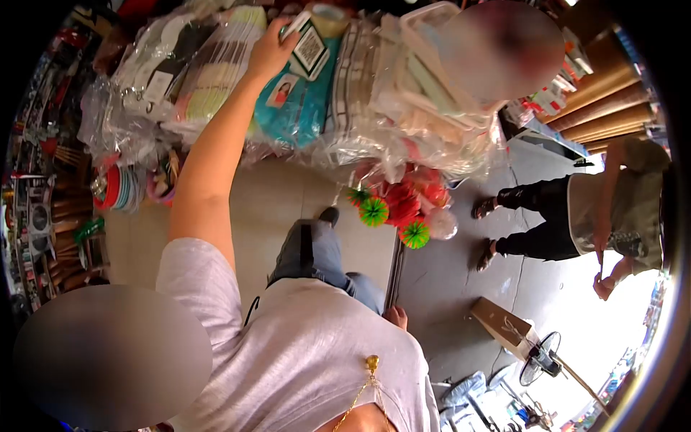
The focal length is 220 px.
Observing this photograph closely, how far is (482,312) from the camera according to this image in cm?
117.0

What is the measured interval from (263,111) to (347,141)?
185 millimetres

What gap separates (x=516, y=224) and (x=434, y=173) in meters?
1.257

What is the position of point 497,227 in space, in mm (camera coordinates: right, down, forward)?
(1104, 65, 1251)

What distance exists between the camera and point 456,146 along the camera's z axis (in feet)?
1.411

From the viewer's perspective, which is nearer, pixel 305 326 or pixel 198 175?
pixel 305 326

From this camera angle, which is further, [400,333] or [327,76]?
[327,76]

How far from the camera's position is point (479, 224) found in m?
1.250

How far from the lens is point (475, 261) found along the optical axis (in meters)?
1.263

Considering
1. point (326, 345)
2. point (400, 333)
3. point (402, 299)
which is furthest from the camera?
point (402, 299)

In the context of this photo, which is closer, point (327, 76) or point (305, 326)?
point (305, 326)

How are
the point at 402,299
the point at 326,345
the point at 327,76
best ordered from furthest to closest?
1. the point at 402,299
2. the point at 327,76
3. the point at 326,345

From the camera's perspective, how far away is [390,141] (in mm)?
471

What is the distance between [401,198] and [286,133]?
0.402 metres

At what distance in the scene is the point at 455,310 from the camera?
4.244 feet

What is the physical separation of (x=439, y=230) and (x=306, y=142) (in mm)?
408

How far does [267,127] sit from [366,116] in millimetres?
203

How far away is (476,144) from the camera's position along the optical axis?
42.5cm

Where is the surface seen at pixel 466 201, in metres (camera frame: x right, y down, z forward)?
(0.820, -0.109, 1.250)

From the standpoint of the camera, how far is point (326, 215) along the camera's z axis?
131.1 centimetres

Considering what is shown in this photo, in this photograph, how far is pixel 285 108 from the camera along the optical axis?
0.389m

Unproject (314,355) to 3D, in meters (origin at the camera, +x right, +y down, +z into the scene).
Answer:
(-0.023, 0.130, 0.180)

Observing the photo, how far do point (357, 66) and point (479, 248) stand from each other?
1.360 metres
